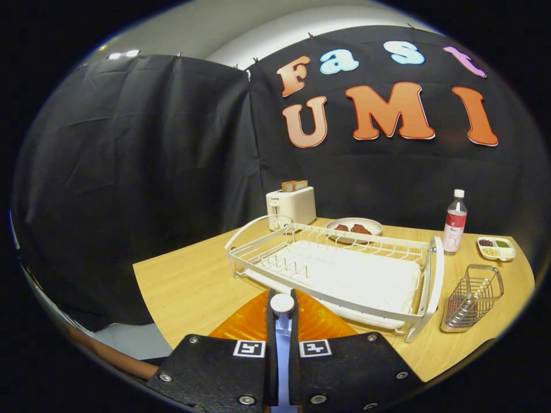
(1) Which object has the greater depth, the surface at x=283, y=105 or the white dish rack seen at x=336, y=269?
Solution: surface at x=283, y=105
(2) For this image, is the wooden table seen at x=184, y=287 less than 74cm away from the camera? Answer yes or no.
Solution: Yes
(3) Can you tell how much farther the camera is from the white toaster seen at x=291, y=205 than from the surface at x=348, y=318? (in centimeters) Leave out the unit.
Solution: 39.9
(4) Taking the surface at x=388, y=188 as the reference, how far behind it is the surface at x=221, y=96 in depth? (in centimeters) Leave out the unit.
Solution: 29.0
